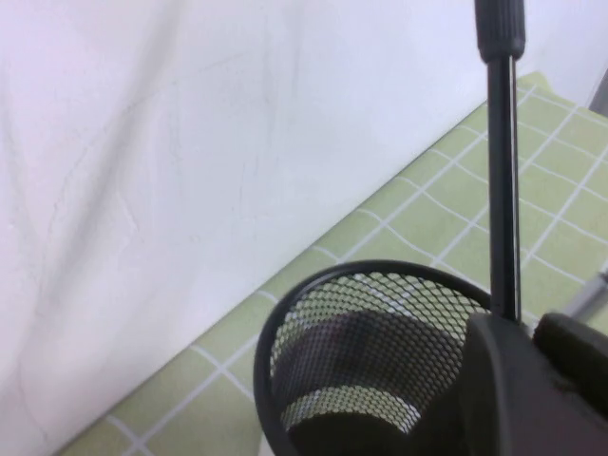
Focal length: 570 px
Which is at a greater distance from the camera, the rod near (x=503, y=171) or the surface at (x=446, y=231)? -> the surface at (x=446, y=231)
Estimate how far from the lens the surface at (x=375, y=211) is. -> 38 cm
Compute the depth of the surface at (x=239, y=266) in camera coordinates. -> 29 cm
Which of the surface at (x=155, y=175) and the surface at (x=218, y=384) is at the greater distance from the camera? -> the surface at (x=218, y=384)
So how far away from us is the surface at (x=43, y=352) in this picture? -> 21 cm
